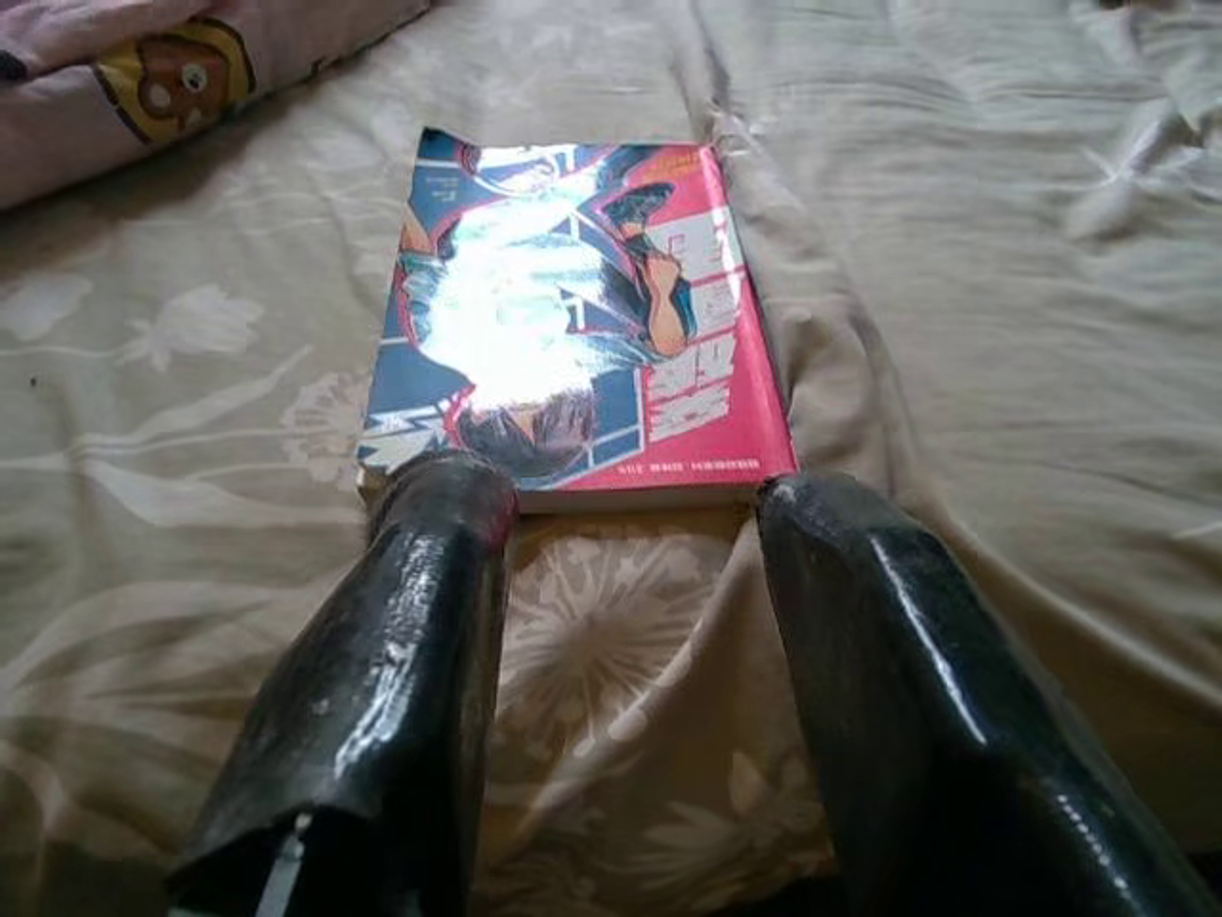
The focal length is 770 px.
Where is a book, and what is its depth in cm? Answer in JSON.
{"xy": [564, 316], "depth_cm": 26.6}
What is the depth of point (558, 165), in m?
0.324
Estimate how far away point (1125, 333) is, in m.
0.296
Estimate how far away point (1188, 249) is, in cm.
33.3
